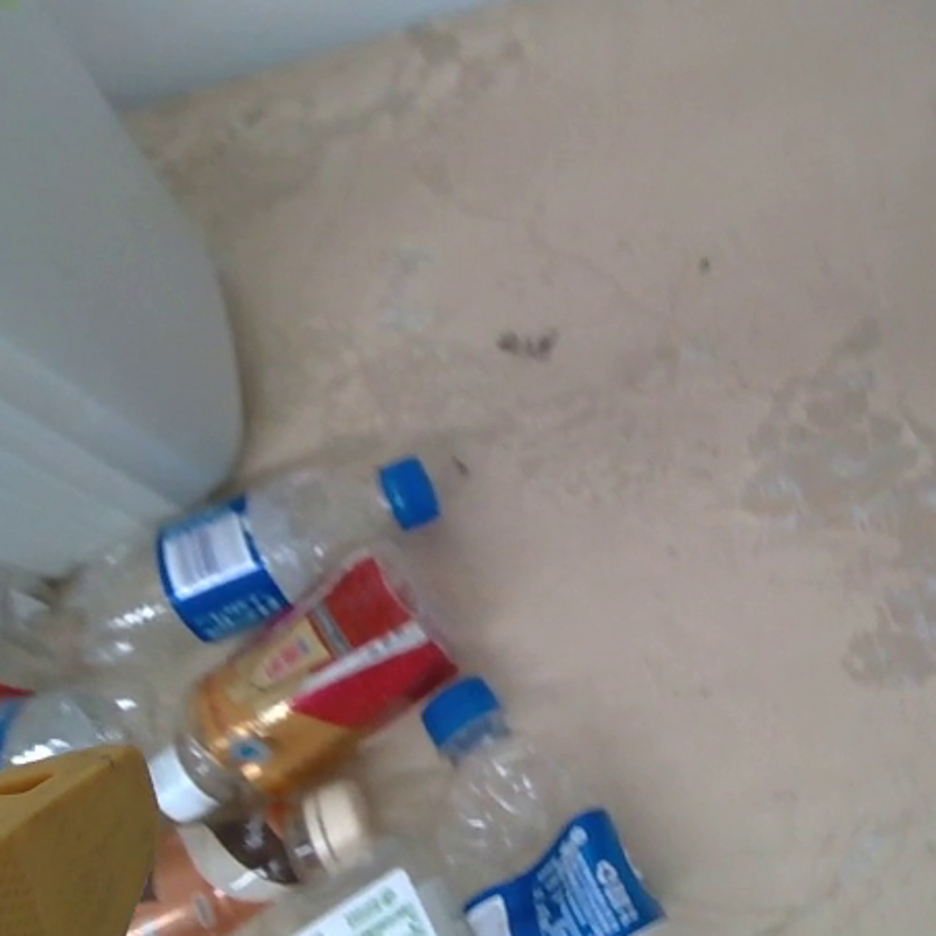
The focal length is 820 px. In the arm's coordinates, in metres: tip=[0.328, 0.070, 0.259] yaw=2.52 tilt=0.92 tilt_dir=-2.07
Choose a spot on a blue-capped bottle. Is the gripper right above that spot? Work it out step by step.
Blue-capped bottle: at (565, 918)
Where the gripper would land: (657, 852)
Offset right in the image ≈ -0.029 m
Offset up in the image ≈ -0.021 m
Image right, in the arm's axes = (cos(yaw), sin(yaw)) = (cos(2.52), sin(2.52)) = (-0.813, 0.582)
Image up, in the arm's axes = (-sin(yaw), cos(yaw)) = (-0.582, -0.813)
Move = offset right × image right + offset up × image up = -0.029 × (-0.813, 0.582) + (-0.021) × (-0.582, -0.813) = (0.036, 0.000) m
Target = tip + move = (0.328, 0.070) + (0.036, 0.000) = (0.364, 0.070) m
Length of the move = √(0.036² + 0.000²) = 0.036 m
Lined up (within 0.02 m)? 0.036 ≥ 0.02, so no
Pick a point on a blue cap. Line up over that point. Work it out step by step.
Blue cap: at (407, 488)
Where the gripper would land: (657, 852)
Offset right in the image ≈ -0.099 m
Offset up in the image ≈ 0.141 m
Image right, in the arm's axes = (cos(yaw), sin(yaw)) = (cos(2.52), sin(2.52)) = (-0.813, 0.582)
Image up, in the arm's axes = (-sin(yaw), cos(yaw)) = (-0.582, -0.813)
Move = offset right × image right + offset up × image up = -0.099 × (-0.813, 0.582) + 0.141 × (-0.582, -0.813) = (-0.002, -0.172) m
Target = tip + move = (0.328, 0.070) + (-0.002, -0.172) = (0.326, -0.102) m
Length of the move = √((-0.002)² + (-0.172)²) = 0.172 m
Lined up before moving (within 0.02 m)? 0.172 ≥ 0.02, so no
